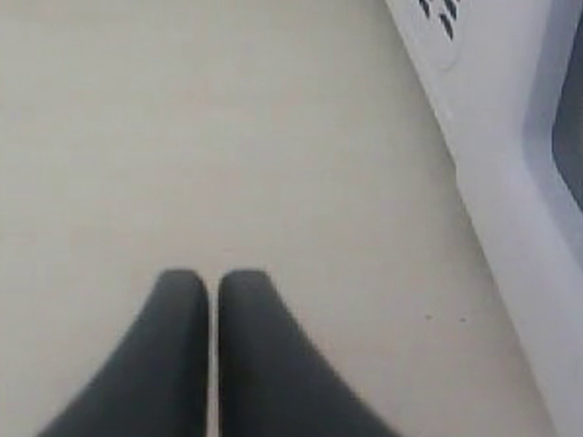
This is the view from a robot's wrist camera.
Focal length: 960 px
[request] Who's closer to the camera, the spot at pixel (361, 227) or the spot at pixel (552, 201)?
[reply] The spot at pixel (552, 201).
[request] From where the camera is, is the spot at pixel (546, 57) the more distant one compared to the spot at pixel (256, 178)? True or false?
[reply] False.
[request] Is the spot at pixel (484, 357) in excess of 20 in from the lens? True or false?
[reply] False.
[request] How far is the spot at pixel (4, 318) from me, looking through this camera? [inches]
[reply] 15.3 in.
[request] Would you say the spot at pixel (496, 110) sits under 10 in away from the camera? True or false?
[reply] False.
